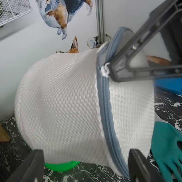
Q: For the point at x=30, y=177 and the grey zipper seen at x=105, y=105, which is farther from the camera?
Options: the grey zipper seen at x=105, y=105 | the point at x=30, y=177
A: the grey zipper seen at x=105, y=105
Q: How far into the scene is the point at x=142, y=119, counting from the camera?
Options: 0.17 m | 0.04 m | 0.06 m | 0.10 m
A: 0.17 m
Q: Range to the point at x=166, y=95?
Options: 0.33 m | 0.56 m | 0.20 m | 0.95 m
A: 0.56 m
